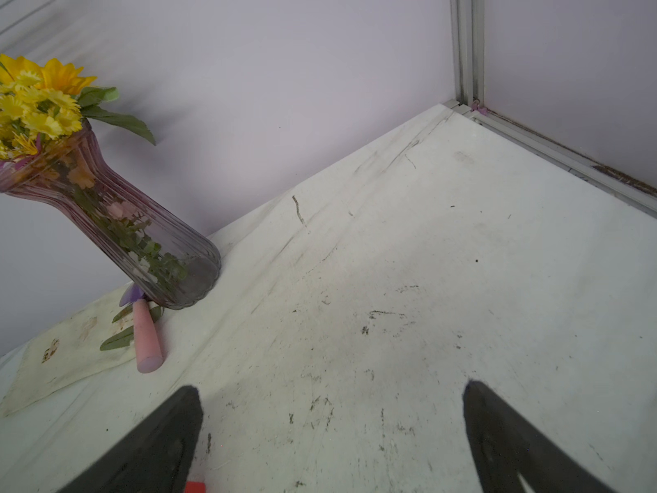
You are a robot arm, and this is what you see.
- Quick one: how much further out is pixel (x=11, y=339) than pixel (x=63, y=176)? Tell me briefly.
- The extra depth of pixel (x=11, y=339) over pixel (x=63, y=176) is 23.7 cm.
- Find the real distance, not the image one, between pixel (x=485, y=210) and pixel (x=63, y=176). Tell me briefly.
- The Euclidean distance from pixel (x=485, y=210) to pixel (x=63, y=176) measures 41.4 cm.
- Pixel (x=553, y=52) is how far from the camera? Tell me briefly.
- Pixel (x=553, y=52) sits 32.0 cm from the camera.
